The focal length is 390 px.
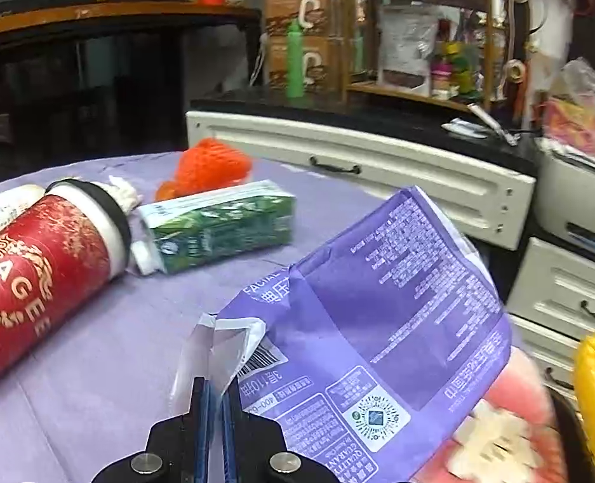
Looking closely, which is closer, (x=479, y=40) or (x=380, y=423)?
(x=380, y=423)

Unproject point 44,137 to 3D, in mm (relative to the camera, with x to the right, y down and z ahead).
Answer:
(-1010, -468, 1327)

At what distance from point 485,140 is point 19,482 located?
81.6 cm

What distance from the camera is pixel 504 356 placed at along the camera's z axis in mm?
157

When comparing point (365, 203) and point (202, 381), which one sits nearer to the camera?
point (202, 381)

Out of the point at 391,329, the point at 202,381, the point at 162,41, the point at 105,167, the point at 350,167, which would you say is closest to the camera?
the point at 202,381

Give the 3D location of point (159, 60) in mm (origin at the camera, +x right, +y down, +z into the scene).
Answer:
(-469, -683, 1267)

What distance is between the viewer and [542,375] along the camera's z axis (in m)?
0.227

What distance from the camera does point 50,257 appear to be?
202mm

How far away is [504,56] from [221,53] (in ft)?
3.035

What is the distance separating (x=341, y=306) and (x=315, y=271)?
0.018 m

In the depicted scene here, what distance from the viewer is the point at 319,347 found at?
0.148 m

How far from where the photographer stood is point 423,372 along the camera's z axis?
0.149 metres

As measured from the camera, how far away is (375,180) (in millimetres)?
768

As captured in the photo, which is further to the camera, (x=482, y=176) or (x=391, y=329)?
(x=482, y=176)

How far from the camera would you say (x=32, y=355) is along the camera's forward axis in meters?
0.204

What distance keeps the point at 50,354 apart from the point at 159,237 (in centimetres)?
11.4

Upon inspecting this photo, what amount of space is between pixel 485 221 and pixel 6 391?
759 millimetres

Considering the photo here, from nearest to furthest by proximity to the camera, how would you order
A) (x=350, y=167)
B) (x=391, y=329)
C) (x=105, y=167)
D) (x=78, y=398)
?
(x=391, y=329) < (x=78, y=398) < (x=105, y=167) < (x=350, y=167)

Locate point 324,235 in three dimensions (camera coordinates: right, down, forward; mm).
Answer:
(25, -6, 366)

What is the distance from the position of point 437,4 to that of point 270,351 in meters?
1.013

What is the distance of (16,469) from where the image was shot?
0.434ft

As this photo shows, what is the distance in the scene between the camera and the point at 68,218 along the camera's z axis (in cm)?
22.1
